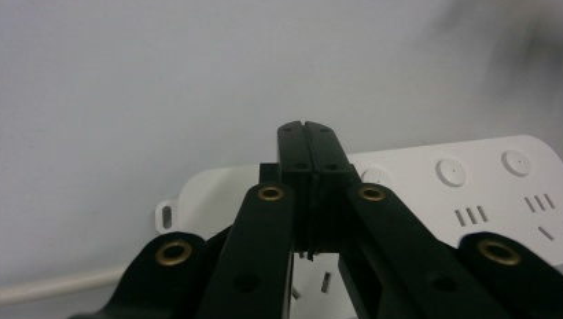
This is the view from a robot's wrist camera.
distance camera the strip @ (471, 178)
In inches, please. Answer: 5.9
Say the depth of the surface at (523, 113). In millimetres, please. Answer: 224
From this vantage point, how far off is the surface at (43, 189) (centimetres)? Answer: 14.3
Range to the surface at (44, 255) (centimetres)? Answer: 13.0
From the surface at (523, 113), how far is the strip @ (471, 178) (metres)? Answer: 0.124
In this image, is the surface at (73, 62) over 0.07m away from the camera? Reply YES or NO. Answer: YES
